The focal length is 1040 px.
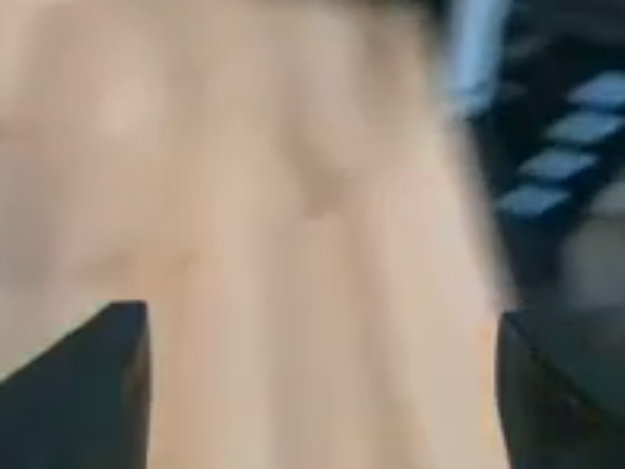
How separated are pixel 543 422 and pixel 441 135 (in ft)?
1.901

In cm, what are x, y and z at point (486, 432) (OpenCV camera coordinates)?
(8.4, 9.6, 52.1)

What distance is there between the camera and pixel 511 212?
25.28 inches

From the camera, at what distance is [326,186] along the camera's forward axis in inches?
23.43

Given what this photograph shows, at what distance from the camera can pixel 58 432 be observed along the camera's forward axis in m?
0.075

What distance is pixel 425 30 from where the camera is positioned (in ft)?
2.428

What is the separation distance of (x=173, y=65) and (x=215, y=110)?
0.135 ft

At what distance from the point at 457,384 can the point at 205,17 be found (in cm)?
28.6

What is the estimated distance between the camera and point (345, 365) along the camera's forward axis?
515 millimetres

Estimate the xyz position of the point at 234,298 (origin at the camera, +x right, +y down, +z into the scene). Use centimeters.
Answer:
(-4.0, 3.1, 51.6)

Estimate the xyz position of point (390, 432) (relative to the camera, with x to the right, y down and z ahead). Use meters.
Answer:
(0.036, 0.093, 0.499)

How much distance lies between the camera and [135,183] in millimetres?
543

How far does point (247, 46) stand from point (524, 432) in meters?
0.575

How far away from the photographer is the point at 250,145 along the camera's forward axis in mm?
593

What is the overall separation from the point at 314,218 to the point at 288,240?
26 mm

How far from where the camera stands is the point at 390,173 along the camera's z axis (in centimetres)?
62.4

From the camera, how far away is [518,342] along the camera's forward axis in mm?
103
